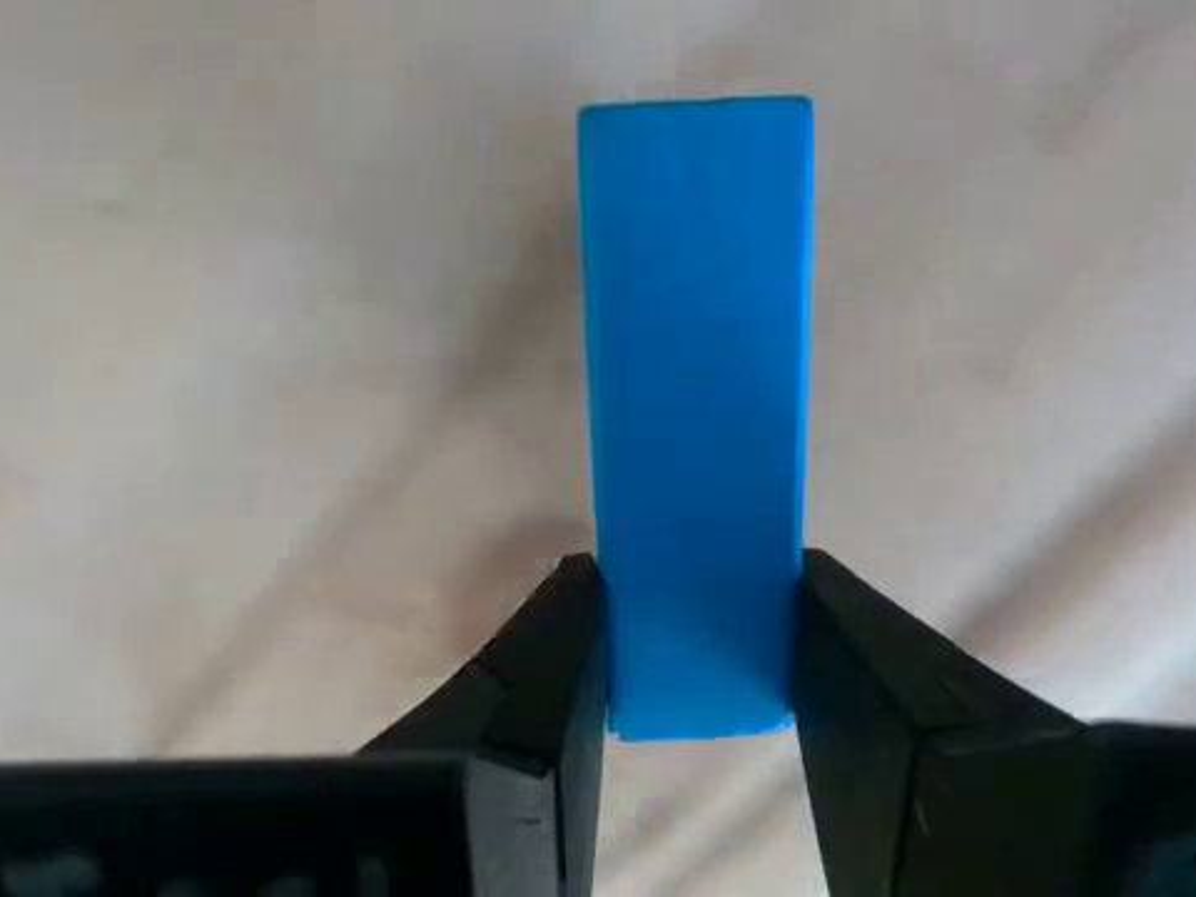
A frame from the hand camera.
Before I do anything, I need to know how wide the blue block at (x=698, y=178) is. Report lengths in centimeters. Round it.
2 cm or so.
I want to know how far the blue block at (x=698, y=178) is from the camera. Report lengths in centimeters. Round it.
Depth: 8 cm.
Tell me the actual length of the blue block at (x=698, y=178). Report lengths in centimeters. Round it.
Best guess, 7 cm.
